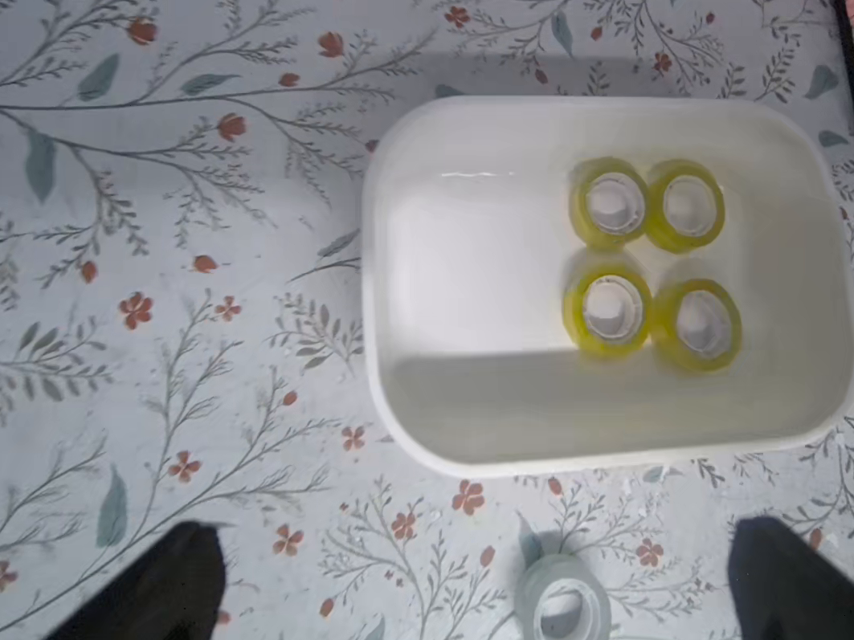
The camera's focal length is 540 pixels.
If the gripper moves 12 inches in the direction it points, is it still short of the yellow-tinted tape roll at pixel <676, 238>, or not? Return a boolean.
False
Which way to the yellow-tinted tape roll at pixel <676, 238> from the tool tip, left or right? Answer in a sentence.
The lateral correction needed for the yellow-tinted tape roll at pixel <676, 238> is to the right.
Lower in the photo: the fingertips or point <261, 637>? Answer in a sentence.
In the photo, point <261, 637> appears lower than the fingertips.
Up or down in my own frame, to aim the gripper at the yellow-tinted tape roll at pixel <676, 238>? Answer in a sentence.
In the gripper frame, the vertical direction toward the yellow-tinted tape roll at pixel <676, 238> is down.
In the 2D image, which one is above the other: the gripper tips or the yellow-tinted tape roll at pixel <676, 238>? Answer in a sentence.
The yellow-tinted tape roll at pixel <676, 238> appears above the gripper tips in the 2D image.
